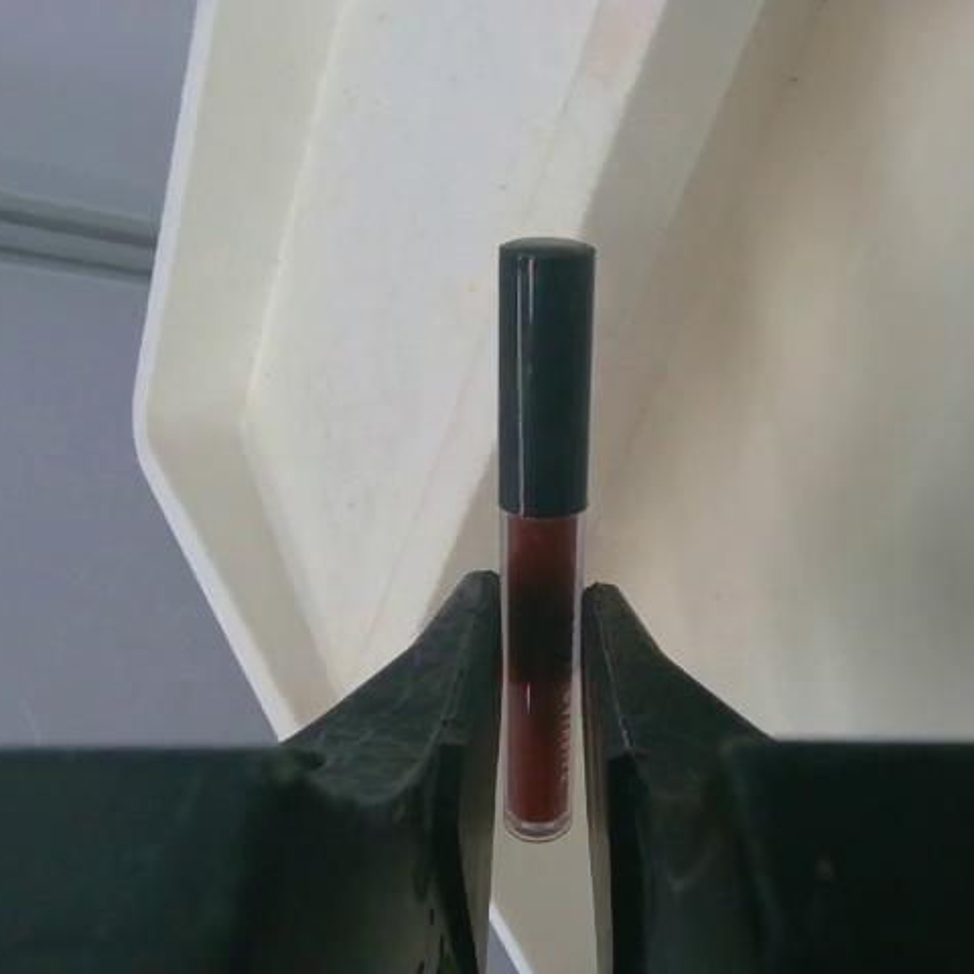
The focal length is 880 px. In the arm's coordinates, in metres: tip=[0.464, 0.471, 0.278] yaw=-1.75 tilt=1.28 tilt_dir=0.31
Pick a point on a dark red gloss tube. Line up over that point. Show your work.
Dark red gloss tube: pixel (542, 388)
Going straight down, the gripper lands at: (897, 606)
Offset right in the image ≈ 0.031 m (as if seen from straight overhead; perspective puts the point's pixel left of the landing spot)
Offset up in the image ≈ 0.028 m
Image right, in the arm's axes = (cos(yaw), sin(yaw)) = (cos(-1.75), sin(-1.75)) = (-0.178, -0.984)
Image up, in the arm's axes = (-sin(yaw), cos(yaw)) = (0.984, -0.178)
Move = offset right × image right + offset up × image up = 0.031 × (-0.178, -0.984) + 0.028 × (0.984, -0.178) = (0.022, -0.035) m
Target = tip + move = (0.464, 0.471) + (0.022, -0.035) = (0.486, 0.436) m
Distance to move = √(0.022² + (-0.035)²) = 0.041 m
Lined up before the move (within 0.02 m)? 0.041 ≥ 0.02, so no
